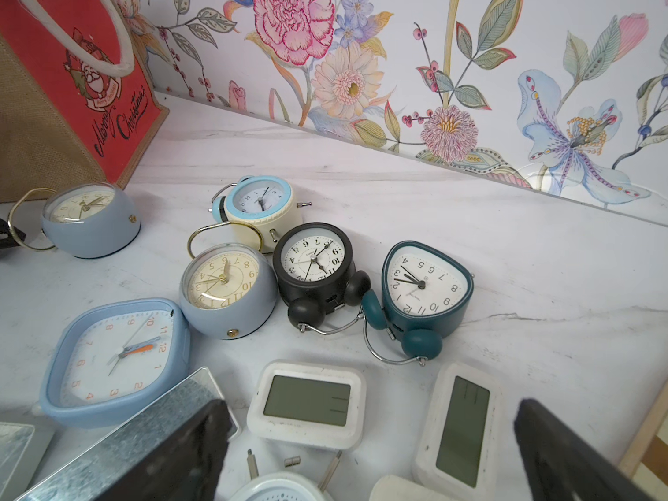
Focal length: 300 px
If this picture were projected onto a translucent screen, which side would the canvas bag at x=68, y=113 be on for someone watching from behind it: right or left?
right
If the robot grabbed at the view's centre and missed the round blue alarm clock at x=120, y=358, which way should the next attempt move, right or left?
left
From the camera, which is not to the left of the other, the teal clock at x=426, y=283 or the black clock at x=320, y=281?
the teal clock
If this image were rotated a full 360 degrees, on which side of the teal clock at x=426, y=283 would the black clock at x=320, y=281 be, left or right?
left
To protect a centred gripper from the round blue alarm clock at x=120, y=358, on which side should a bumper pad go, left or right?
left
